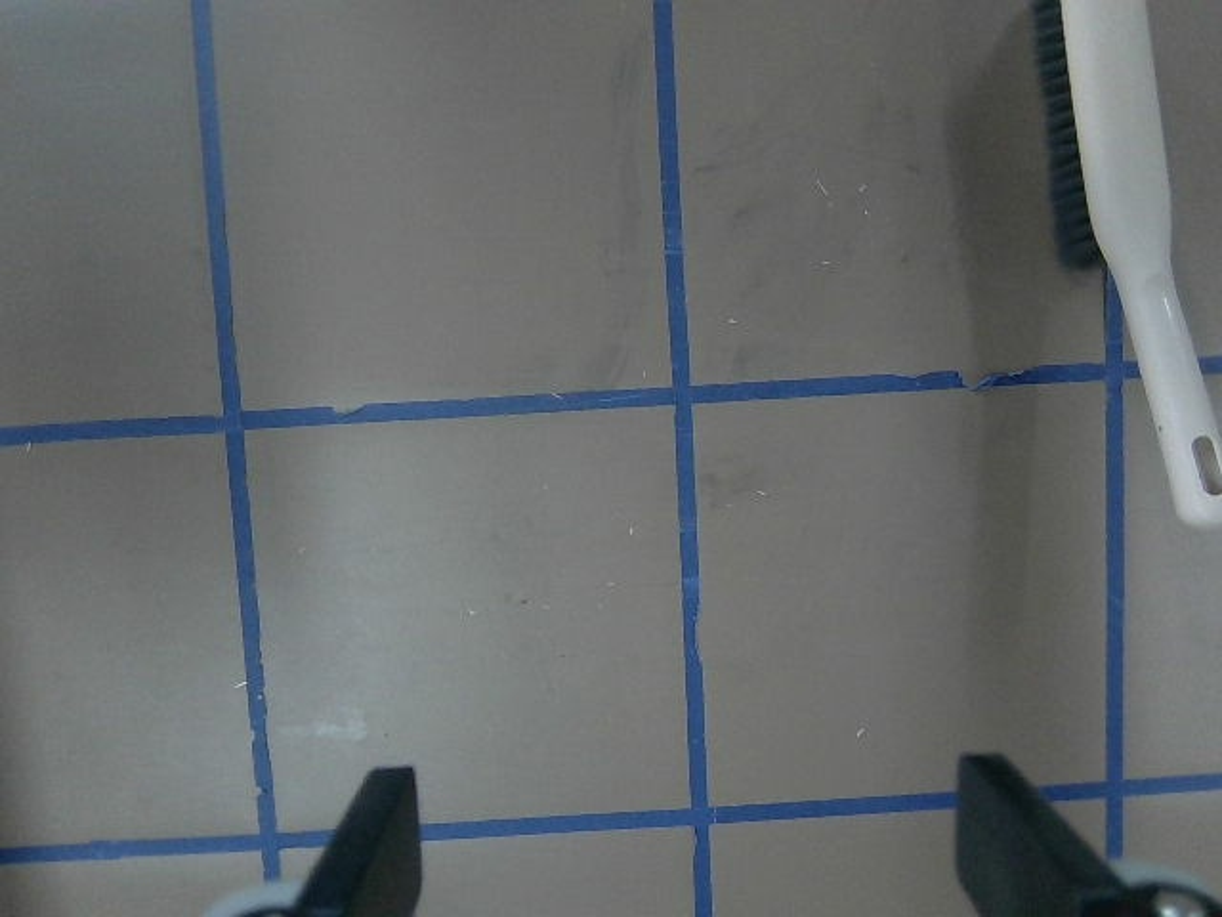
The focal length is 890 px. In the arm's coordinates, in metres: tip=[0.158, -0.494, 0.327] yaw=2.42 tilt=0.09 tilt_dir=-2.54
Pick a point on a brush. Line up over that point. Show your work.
Brush: pixel (1127, 230)
Spot straight below the gripper: (630, 555)
Offset right in the picture ≈ 0.241 m
Offset up in the picture ≈ 0.159 m
Picture right, in the arm's axes = (cos(yaw), sin(yaw)) = (cos(2.42), sin(2.42)) = (-0.751, 0.661)
Picture up, in the arm's axes = (-sin(yaw), cos(yaw)) = (-0.661, -0.751)
Move = offset right × picture right + offset up × picture up = 0.241 × (-0.751, 0.661) + 0.159 × (-0.661, -0.751) = (-0.286, 0.040) m
Goal = tip + move = (0.158, -0.494) + (-0.286, 0.040) = (-0.128, -0.454) m
Length of the move = √((-0.286)² + 0.040²) = 0.289 m
Lined up before moving (within 0.02 m)? 0.289 ≥ 0.02, so no
